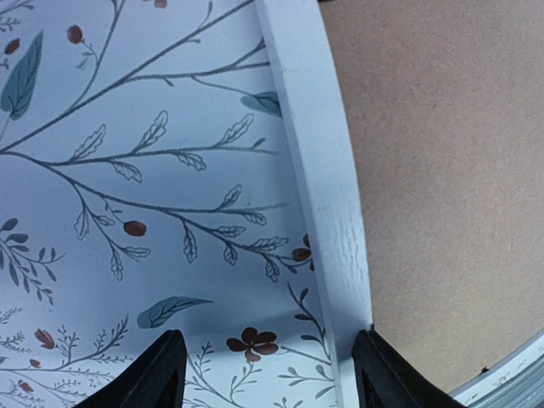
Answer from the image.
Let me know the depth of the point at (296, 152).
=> approx. 3.2 in
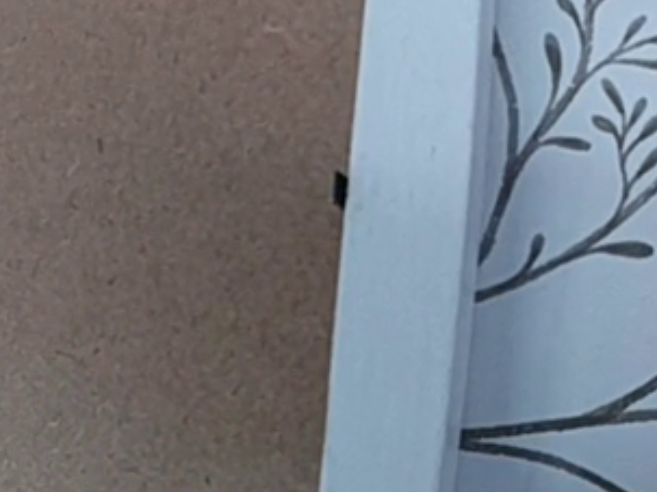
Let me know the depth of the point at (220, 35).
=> approx. 4.5 in
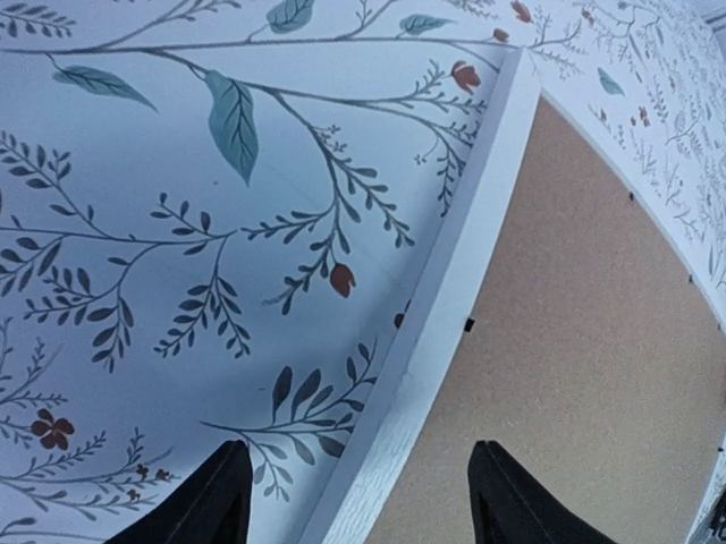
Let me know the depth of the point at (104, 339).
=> approx. 3.8 in
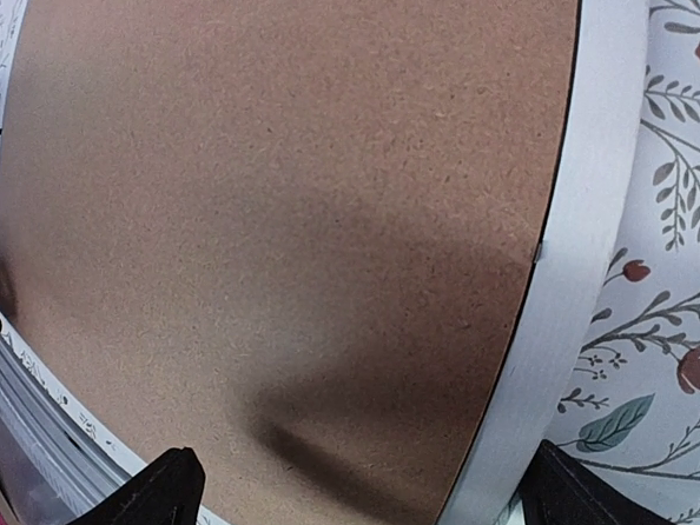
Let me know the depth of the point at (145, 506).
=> approx. 2.7 in
